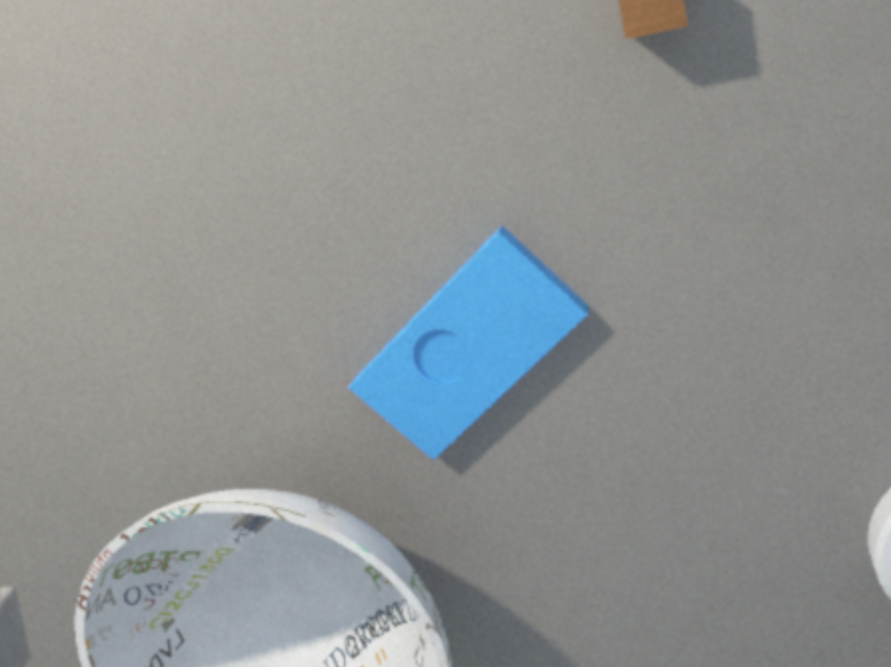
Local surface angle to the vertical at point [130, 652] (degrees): 27 deg
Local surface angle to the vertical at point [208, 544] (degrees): 46 deg
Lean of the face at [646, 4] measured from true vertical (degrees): 90 deg
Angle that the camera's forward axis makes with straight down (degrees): 26 deg
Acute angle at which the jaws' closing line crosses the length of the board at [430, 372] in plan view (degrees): 48 deg
